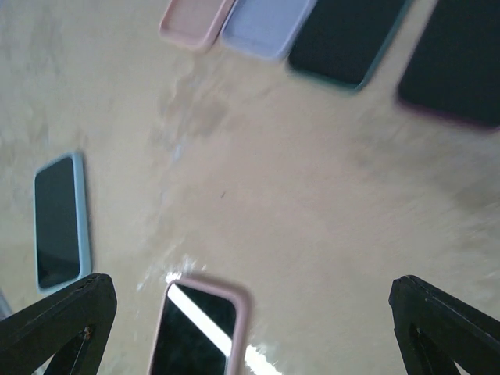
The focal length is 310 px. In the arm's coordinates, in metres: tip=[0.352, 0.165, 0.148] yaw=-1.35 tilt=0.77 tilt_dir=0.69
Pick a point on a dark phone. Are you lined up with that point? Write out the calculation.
Dark phone: at (344, 38)
Where the gripper would land if lowered vertically: (329, 270)
Gap right in the image ≈ 0.022 m
Gap up in the image ≈ 0.177 m
Image right, in the arm's axes = (cos(yaw), sin(yaw)) = (cos(-1.35), sin(-1.35)) = (0.219, -0.976)
Image up, in the arm's axes = (-sin(yaw), cos(yaw)) = (0.976, 0.219)
Move = gap right × image right + gap up × image up = 0.022 × (0.219, -0.976) + 0.177 × (0.976, 0.219) = (0.178, 0.017) m
Goal = tip + move = (0.352, 0.165) + (0.178, 0.017) = (0.530, 0.182) m
Distance to move = √(0.178² + 0.017²) = 0.179 m
Lined up (within 0.02 m)? 0.179 ≥ 0.02, so no
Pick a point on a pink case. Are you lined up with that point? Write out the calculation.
Pink case: at (191, 23)
Where the gripper would land if lowered vertically: (329, 270)
Gap right in the image ≈ -0.131 m
Gap up in the image ≈ 0.250 m
Image right, in the arm's axes = (cos(yaw), sin(yaw)) = (cos(-1.35), sin(-1.35)) = (0.219, -0.976)
Image up, in the arm's axes = (-sin(yaw), cos(yaw)) = (0.976, 0.219)
Move = gap right × image right + gap up × image up = -0.131 × (0.219, -0.976) + 0.250 × (0.976, 0.219) = (0.215, 0.183) m
Goal = tip + move = (0.352, 0.165) + (0.215, 0.183) = (0.567, 0.348) m
Distance to move = √(0.215² + 0.183²) = 0.282 m
Lined up (within 0.02 m)? 0.282 ≥ 0.02, so no
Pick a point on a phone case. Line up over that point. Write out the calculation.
Phone case: at (261, 27)
Where the gripper would land if lowered vertically: (329, 270)
Gap right in the image ≈ -0.050 m
Gap up in the image ≈ 0.214 m
Image right, in the arm's axes = (cos(yaw), sin(yaw)) = (cos(-1.35), sin(-1.35)) = (0.219, -0.976)
Image up, in the arm's axes = (-sin(yaw), cos(yaw)) = (0.976, 0.219)
Move = gap right × image right + gap up × image up = -0.050 × (0.219, -0.976) + 0.214 × (0.976, 0.219) = (0.198, 0.096) m
Goal = tip + move = (0.352, 0.165) + (0.198, 0.096) = (0.550, 0.261) m
Distance to move = √(0.198² + 0.096²) = 0.220 m
Lined up before the move (within 0.02 m)? 0.220 ≥ 0.02, so no
